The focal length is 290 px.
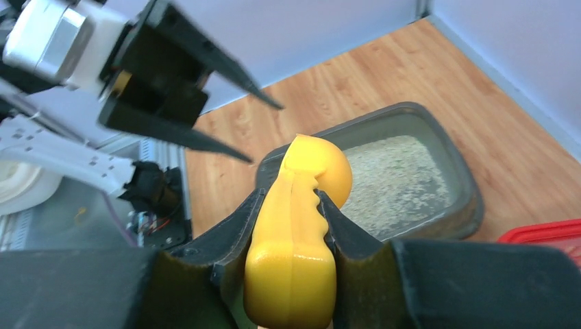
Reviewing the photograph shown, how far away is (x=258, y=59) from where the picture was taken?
78.1cm

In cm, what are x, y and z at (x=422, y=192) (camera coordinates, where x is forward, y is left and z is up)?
(53.0, -24.4, -5.3)

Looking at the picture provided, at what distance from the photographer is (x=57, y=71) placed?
0.565ft

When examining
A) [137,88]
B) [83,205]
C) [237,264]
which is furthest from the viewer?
[83,205]

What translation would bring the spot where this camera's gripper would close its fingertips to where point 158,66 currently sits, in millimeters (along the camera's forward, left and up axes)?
(82, 96, 94)

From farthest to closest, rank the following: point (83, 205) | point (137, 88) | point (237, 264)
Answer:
point (83, 205), point (137, 88), point (237, 264)

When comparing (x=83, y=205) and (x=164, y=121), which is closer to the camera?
(x=164, y=121)

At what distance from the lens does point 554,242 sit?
252 mm

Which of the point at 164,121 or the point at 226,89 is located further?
the point at 226,89

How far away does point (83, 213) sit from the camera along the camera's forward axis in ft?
2.44

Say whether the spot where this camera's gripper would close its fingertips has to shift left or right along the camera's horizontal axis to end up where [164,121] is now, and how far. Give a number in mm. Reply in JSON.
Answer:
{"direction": "left", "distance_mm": 92}

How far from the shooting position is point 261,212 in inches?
4.18

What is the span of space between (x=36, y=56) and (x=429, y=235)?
459 millimetres

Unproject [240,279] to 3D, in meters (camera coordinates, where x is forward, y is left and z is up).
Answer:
(0.079, 0.013, -0.032)

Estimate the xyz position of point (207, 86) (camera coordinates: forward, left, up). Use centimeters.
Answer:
(80.3, 21.8, 20.8)

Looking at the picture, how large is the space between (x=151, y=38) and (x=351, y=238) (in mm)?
209

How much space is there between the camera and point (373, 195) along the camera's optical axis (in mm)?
550

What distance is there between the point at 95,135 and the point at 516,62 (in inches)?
41.15

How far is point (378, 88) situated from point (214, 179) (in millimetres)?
438

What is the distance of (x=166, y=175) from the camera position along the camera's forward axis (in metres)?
0.72

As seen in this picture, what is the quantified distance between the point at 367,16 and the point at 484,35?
0.28m

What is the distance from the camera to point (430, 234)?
0.41 m

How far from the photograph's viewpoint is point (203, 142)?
0.25 meters

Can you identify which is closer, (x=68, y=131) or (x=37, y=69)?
(x=37, y=69)

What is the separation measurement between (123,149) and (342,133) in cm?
63.2

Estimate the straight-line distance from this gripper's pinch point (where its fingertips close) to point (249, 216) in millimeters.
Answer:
45

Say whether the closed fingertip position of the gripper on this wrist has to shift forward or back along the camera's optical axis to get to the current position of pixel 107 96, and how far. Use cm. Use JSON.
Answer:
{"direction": "forward", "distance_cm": 6.4}
